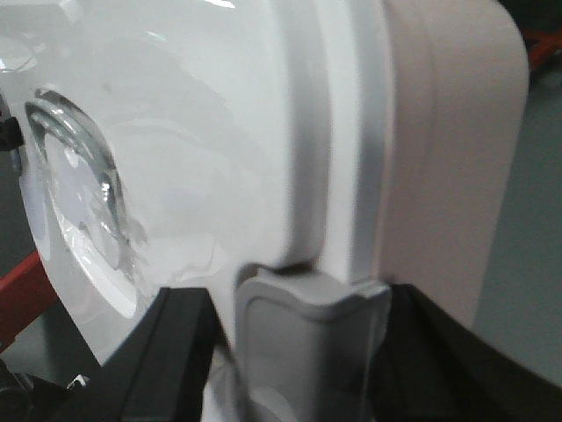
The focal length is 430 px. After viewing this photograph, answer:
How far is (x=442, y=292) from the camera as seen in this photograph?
120mm

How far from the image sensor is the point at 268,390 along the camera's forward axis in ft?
0.34

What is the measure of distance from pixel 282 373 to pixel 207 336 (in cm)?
2.0

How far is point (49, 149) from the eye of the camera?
212 mm

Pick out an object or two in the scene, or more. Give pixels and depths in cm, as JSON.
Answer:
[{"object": "lid", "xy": [219, 132], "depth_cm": 9.9}]

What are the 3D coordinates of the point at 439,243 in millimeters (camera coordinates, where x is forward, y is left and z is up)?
(110, -40, -12)

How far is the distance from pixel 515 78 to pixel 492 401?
0.07 m

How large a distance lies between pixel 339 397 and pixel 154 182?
0.08 meters

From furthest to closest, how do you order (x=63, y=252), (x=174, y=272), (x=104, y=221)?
1. (x=63, y=252)
2. (x=104, y=221)
3. (x=174, y=272)

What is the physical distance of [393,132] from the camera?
0.08 meters

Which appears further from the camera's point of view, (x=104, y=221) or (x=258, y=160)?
(x=104, y=221)

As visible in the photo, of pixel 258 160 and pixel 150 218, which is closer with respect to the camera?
pixel 258 160

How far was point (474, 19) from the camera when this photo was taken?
0.10 m

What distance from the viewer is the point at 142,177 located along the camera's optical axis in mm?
139

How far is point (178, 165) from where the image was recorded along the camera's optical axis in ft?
0.39

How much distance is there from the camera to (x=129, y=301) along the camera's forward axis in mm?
224

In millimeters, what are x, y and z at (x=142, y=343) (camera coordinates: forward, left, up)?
(87, 27, -29)

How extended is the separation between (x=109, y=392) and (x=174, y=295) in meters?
0.03
